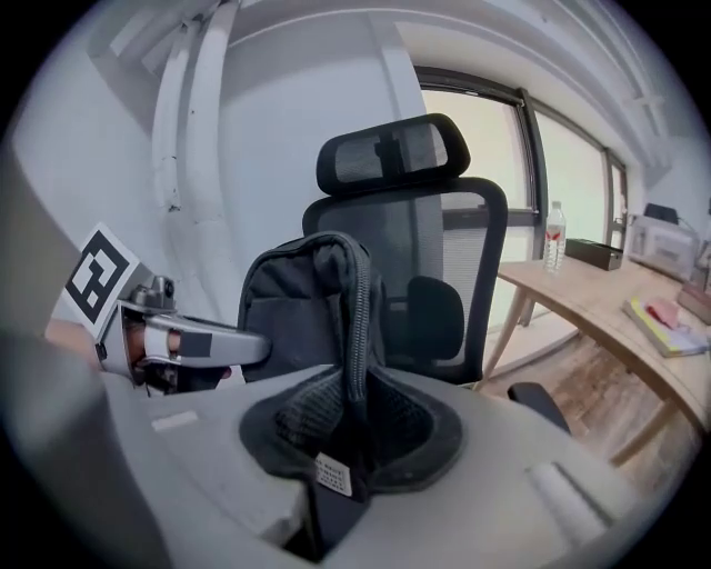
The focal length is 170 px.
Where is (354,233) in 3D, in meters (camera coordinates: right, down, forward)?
(-0.003, -0.132, 0.432)

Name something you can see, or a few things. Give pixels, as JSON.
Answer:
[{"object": "small white label", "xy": [332, 475]}, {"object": "ribbed black strap", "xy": [357, 323]}]

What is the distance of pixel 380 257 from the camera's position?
1.362 ft

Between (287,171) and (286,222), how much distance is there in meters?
0.173

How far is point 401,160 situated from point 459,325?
16.85 inches

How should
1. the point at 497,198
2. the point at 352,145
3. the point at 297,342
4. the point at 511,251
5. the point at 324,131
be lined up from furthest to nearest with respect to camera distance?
the point at 511,251
the point at 324,131
the point at 352,145
the point at 497,198
the point at 297,342

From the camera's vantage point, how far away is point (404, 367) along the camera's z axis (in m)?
0.421

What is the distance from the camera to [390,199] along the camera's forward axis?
391 millimetres

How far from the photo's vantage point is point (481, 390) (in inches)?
30.50

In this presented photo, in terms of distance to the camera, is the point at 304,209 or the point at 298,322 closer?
the point at 298,322

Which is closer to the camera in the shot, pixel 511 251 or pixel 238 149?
pixel 238 149

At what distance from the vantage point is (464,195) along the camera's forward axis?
32.5 cm

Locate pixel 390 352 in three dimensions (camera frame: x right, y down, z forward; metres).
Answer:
(0.093, 0.188, 0.432)

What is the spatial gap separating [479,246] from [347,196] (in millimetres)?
357

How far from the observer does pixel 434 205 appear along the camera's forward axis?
13.97 inches

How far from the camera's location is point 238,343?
0.357 feet

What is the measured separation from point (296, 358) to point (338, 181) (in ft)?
1.388

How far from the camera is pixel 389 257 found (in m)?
0.408
